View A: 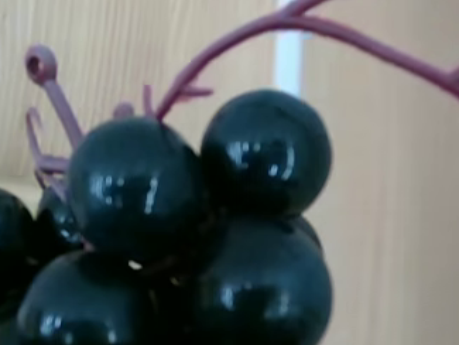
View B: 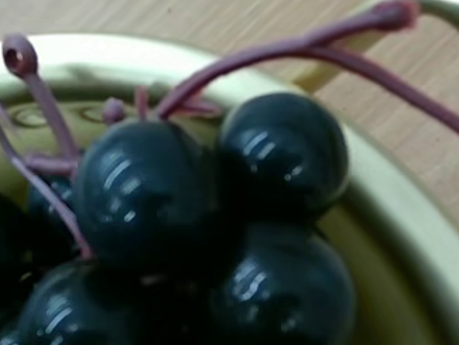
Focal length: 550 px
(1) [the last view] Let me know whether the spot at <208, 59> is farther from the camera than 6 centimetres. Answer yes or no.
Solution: yes
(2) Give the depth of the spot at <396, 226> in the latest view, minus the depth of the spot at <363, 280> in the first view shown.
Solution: -17.4 centimetres
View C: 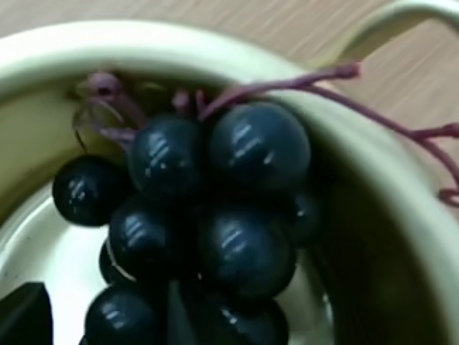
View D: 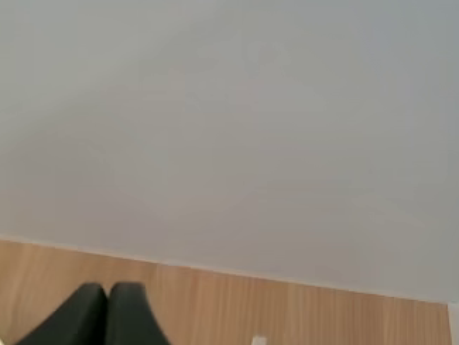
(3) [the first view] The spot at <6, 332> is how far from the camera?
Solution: 9.1 centimetres
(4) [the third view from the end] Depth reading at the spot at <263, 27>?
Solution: 17.3 centimetres
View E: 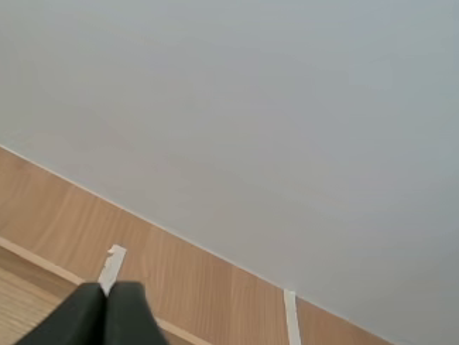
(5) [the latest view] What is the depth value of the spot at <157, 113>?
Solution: 46.4 centimetres
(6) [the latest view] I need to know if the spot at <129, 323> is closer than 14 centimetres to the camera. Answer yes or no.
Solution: yes
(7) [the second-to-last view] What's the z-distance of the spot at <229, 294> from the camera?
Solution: 51.2 centimetres
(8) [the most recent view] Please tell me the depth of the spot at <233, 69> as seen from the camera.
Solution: 44.8 centimetres
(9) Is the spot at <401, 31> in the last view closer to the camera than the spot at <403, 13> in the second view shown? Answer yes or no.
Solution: no
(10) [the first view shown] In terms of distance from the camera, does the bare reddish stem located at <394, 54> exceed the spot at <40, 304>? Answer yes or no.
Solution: yes
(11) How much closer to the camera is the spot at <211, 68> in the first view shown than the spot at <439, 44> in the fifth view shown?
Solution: 17.9 centimetres
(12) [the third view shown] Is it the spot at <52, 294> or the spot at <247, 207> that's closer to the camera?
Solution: the spot at <247, 207>
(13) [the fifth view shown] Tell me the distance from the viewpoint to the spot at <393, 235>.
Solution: 50.4 centimetres
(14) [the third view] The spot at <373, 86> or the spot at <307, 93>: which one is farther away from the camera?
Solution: the spot at <373, 86>
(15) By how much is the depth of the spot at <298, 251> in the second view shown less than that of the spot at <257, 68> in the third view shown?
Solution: 3.1 centimetres
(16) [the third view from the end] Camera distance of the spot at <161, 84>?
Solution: 11.9 centimetres
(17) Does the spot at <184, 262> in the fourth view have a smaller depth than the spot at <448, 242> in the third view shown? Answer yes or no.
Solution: no
